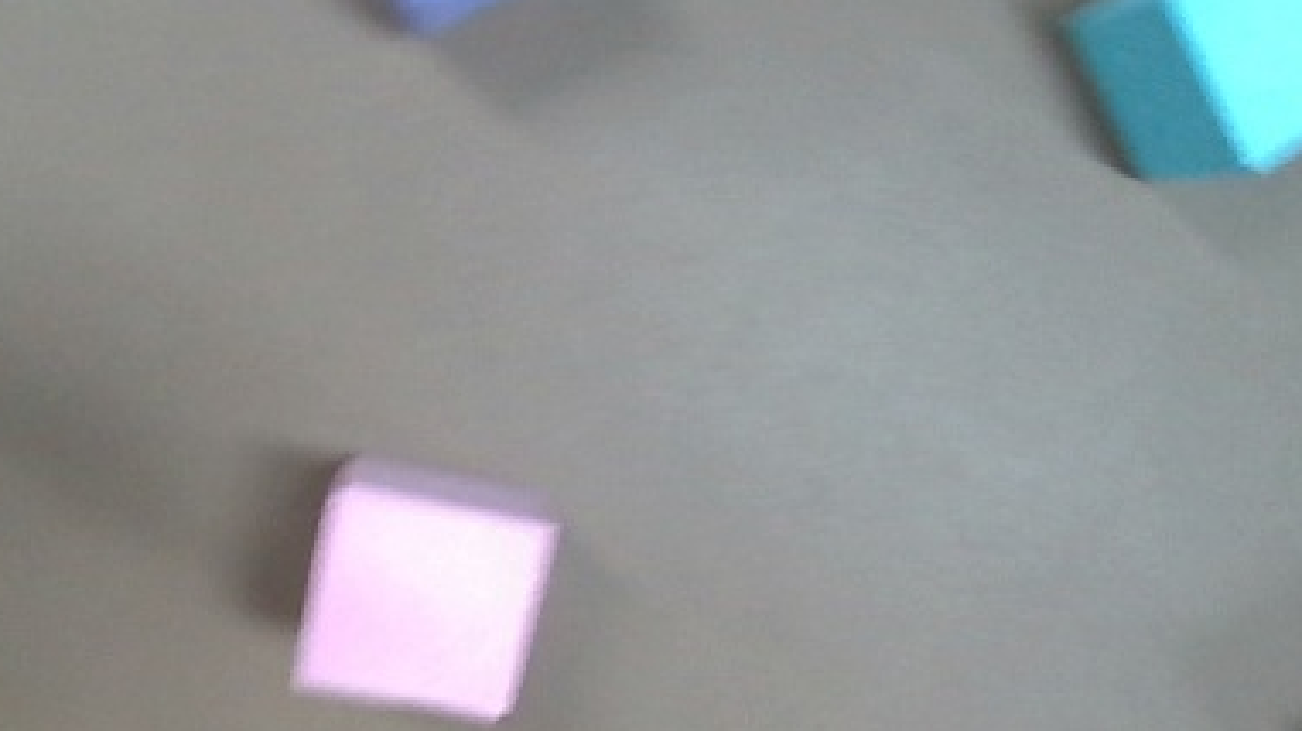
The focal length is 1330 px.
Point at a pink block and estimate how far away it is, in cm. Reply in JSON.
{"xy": [425, 589], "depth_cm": 38.3}
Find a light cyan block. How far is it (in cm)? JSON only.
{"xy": [1255, 29], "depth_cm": 37.9}
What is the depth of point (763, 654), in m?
0.46
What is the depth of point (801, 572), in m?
0.45
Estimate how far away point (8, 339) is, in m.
0.42
